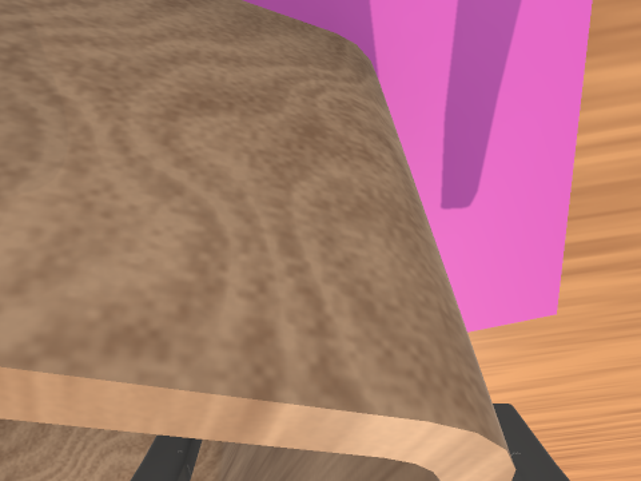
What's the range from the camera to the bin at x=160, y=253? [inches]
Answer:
Maybe 1.5 inches.
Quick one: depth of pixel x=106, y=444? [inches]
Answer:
6.4 inches, roughly.
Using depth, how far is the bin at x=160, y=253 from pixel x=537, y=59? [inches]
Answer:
They're about 3.8 inches apart.
